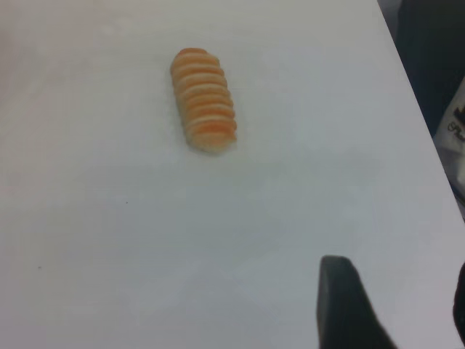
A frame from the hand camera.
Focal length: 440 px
width of the bread?
A) 10.9cm
B) 6.3cm
Answer: B
Estimate the camera's range to the bread.
A) 92.5cm
B) 172.2cm
C) 320.8cm
D) 49.7cm
Answer: D
